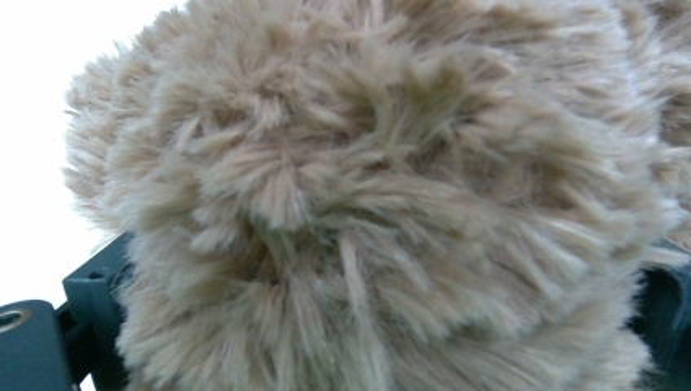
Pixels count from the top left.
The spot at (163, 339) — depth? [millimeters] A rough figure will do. About 62 mm
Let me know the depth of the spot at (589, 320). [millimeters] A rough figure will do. About 58 mm
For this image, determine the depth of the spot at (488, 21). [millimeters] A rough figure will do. About 61 mm
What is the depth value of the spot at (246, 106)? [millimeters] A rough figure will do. About 61 mm
